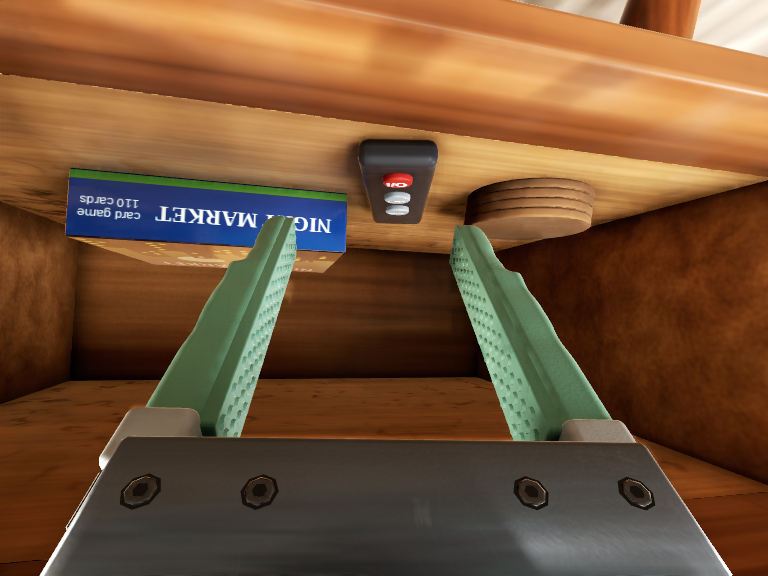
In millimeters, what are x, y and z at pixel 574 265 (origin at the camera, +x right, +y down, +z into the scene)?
(213, -25, 460)

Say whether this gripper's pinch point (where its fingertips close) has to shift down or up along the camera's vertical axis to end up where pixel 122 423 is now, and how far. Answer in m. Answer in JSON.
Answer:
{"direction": "down", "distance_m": 0.043}

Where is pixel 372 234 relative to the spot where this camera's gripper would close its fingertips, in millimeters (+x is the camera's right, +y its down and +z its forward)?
(-11, -48, 355)

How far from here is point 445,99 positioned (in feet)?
0.604

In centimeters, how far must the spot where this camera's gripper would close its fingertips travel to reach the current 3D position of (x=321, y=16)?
7.8

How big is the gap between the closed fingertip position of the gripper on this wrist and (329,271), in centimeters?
47.1

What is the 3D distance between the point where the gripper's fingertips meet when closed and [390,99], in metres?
0.068

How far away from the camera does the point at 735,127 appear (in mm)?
203

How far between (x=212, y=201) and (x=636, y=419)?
407 mm

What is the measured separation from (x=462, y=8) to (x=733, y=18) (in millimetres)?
439

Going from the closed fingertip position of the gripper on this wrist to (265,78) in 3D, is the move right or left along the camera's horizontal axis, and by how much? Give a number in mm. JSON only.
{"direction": "left", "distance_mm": 46}

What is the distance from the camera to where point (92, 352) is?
55.4 cm

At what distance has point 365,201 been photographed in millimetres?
362

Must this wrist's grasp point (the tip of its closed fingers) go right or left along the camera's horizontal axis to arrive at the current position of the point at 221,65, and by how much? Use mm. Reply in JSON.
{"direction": "left", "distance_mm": 61}

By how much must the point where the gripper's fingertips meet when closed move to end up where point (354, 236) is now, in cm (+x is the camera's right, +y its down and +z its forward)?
(-3.5, -4.8, 37.3)

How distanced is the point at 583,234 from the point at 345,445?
45.3 centimetres

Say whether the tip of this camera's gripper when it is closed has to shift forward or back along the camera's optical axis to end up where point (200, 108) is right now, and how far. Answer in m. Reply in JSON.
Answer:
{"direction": "forward", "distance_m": 0.032}

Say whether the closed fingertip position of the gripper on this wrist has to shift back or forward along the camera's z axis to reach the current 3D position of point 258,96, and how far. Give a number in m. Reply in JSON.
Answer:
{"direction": "forward", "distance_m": 0.019}

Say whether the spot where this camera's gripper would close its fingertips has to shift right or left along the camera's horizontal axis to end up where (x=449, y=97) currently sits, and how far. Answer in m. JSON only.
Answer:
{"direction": "right", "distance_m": 0.033}

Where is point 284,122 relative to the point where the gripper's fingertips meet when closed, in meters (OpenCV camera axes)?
(-0.047, -0.065, 0.044)
